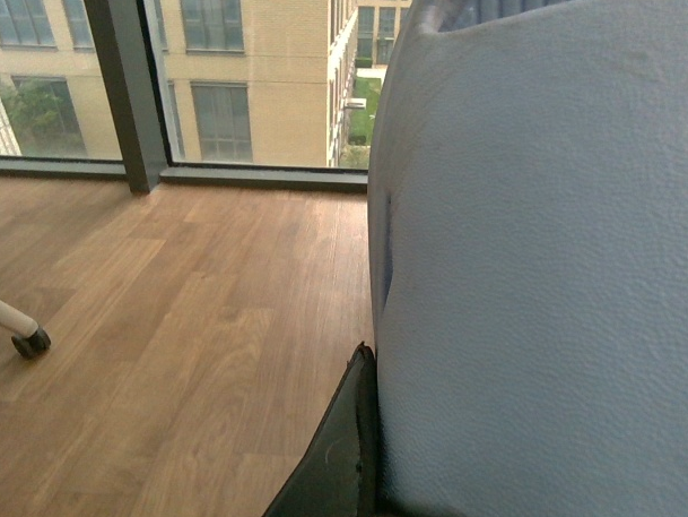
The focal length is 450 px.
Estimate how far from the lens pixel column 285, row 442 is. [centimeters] 64.5 centimeters
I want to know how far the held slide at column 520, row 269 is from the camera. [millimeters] 64 millimeters
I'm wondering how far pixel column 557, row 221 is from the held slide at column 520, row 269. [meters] 0.008 meters
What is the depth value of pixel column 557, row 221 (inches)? 2.5 inches
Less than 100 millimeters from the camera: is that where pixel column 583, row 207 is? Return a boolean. true
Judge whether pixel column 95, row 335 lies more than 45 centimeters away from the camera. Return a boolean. true
